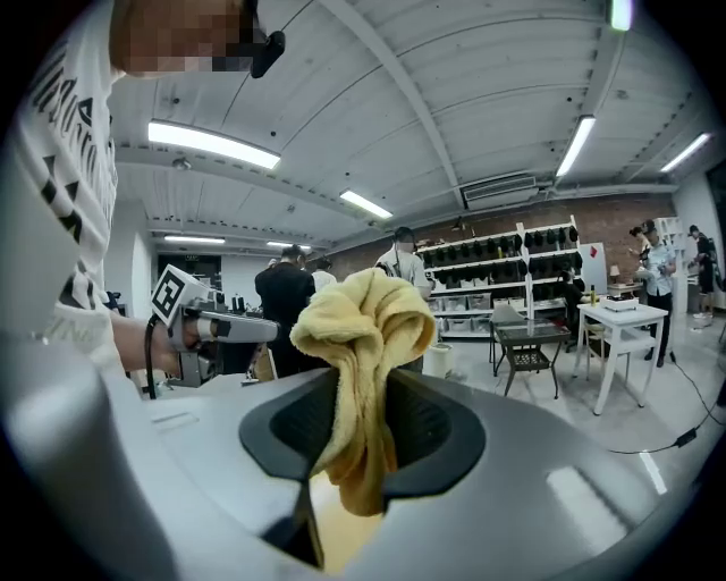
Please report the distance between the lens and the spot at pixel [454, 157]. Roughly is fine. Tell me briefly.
About 1.9 m.

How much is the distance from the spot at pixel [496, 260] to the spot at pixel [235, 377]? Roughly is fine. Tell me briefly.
Close to 4.8 m.

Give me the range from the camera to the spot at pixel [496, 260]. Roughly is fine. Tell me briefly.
I'd say 2.5 m.

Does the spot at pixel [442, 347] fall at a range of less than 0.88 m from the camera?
no

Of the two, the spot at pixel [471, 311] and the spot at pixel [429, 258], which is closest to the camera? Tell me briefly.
The spot at pixel [471, 311] is nearer the lens.

